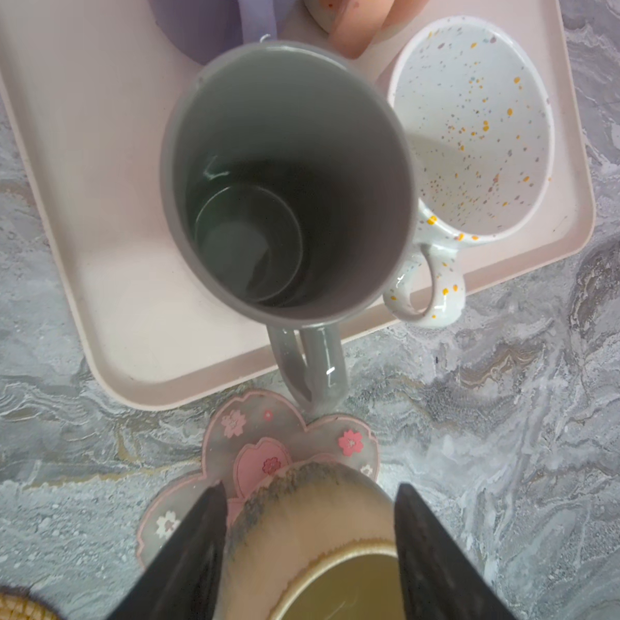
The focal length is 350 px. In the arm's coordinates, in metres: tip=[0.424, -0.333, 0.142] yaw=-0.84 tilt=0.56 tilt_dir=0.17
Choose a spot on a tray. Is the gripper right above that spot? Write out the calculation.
Tray: pixel (98, 187)
Spot straight below the gripper: (242, 395)
Gap right in the picture ≈ -0.076 m
Gap up in the picture ≈ 0.110 m
Picture right, in the arm's axes = (cos(yaw), sin(yaw)) = (cos(-0.84), sin(-0.84)) = (0.667, -0.745)
Picture up, in the arm's axes = (-sin(yaw), cos(yaw)) = (0.745, 0.667)
Move = gap right × picture right + gap up × picture up = -0.076 × (0.667, -0.745) + 0.110 × (0.745, 0.667) = (0.031, 0.130) m
Goal = tip + move = (0.424, -0.333) + (0.031, 0.130) = (0.455, -0.203) m
Length of the move = √(0.031² + 0.130²) = 0.134 m
Lined up (within 0.02 m)? 0.134 ≥ 0.02, so no
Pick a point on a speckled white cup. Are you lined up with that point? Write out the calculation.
Speckled white cup: pixel (474, 123)
Spot straight below the gripper: (242, 395)
Gap right in the picture ≈ 0.118 m
Gap up in the picture ≈ 0.143 m
Picture right, in the arm's axes = (cos(yaw), sin(yaw)) = (cos(-0.84), sin(-0.84)) = (0.667, -0.745)
Picture up, in the arm's axes = (-sin(yaw), cos(yaw)) = (0.745, 0.667)
Move = gap right × picture right + gap up × picture up = 0.118 × (0.667, -0.745) + 0.143 × (0.745, 0.667) = (0.185, 0.007) m
Goal = tip + move = (0.424, -0.333) + (0.185, 0.007) = (0.609, -0.326) m
Length of the move = √(0.185² + 0.007²) = 0.185 m
Lined up (within 0.02 m)? 0.185 ≥ 0.02, so no
